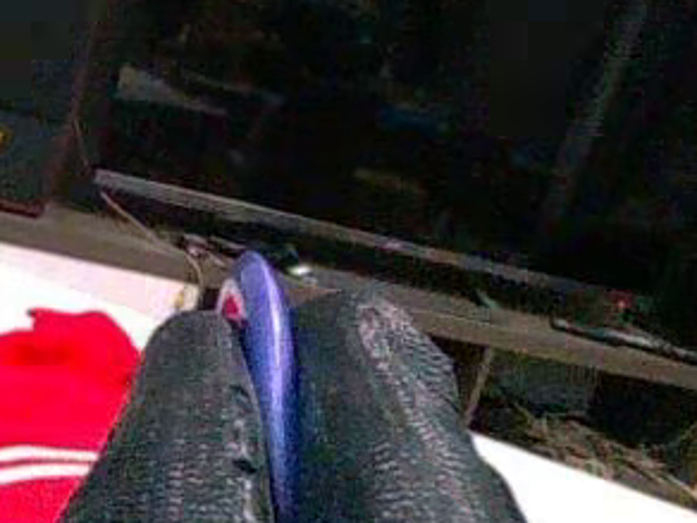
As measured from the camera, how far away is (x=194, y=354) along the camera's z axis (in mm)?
77

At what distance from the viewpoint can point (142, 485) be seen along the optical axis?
6.4 centimetres

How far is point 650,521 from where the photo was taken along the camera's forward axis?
0.686 metres

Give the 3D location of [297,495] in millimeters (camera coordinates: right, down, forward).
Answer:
(-4, 17, 72)

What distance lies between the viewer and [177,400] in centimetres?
7.1

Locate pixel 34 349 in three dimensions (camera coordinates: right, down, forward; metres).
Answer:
(-0.180, 0.051, 0.534)

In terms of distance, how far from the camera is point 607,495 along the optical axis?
0.711 metres

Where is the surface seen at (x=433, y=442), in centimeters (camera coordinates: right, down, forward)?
(0.6, 1.3, 7.1)

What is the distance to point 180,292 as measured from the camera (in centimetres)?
148.7

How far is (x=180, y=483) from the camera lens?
64mm

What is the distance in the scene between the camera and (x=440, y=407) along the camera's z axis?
7.7 centimetres

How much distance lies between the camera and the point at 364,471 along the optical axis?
6.8 cm
